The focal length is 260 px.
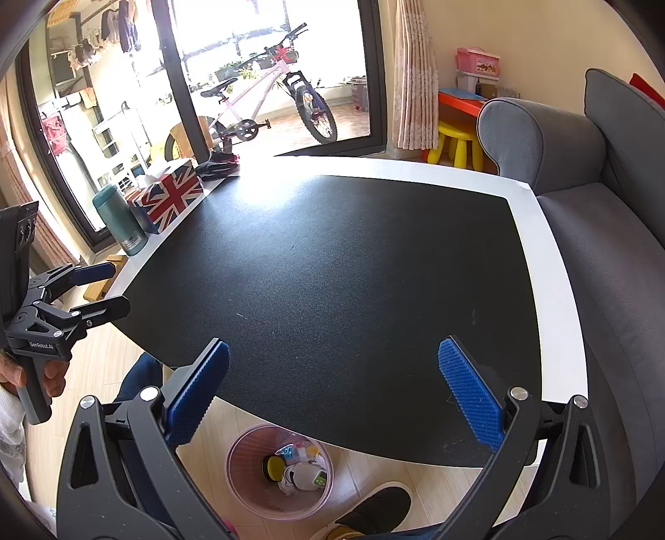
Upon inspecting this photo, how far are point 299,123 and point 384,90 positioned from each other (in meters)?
0.648

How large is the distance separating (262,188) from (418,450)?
518 mm

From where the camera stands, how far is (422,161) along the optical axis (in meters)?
1.394

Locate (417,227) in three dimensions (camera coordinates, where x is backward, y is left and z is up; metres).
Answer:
(-0.365, -0.128, 0.062)

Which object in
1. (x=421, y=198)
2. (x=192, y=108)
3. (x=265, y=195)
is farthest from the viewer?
(x=192, y=108)

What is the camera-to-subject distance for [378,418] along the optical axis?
20.3 centimetres

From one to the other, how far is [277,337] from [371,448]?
6.12 inches

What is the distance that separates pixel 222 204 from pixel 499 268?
0.517 metres

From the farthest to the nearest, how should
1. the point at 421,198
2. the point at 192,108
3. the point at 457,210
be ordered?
the point at 192,108, the point at 421,198, the point at 457,210

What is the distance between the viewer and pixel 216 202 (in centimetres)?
50.3

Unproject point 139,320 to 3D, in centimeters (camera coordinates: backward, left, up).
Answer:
(-31.0, 30.2, -8.0)

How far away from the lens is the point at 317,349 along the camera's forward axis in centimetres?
25.8

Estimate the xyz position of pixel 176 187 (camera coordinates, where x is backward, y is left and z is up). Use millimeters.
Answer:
(-473, 346, 182)

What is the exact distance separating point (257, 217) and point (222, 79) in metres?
1.443

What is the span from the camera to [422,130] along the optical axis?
1.168 m

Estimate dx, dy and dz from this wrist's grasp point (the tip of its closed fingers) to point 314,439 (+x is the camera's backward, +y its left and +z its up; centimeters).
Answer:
(-6.7, 1.7, -11.8)

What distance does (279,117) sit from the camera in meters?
1.515

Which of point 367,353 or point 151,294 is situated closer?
point 367,353

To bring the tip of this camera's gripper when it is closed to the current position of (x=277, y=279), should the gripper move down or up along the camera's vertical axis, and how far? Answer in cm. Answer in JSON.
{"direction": "up", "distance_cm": 2.3}

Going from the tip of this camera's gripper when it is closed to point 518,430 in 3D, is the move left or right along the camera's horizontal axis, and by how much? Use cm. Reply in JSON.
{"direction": "right", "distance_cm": 5.1}

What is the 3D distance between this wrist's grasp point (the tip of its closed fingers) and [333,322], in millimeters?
151

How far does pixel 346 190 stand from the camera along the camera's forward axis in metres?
0.457

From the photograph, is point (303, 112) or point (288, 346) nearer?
point (288, 346)

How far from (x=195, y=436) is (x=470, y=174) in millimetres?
1001

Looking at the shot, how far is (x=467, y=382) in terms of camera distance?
81mm

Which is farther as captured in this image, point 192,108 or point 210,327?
point 192,108

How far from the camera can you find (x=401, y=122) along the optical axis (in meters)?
1.171
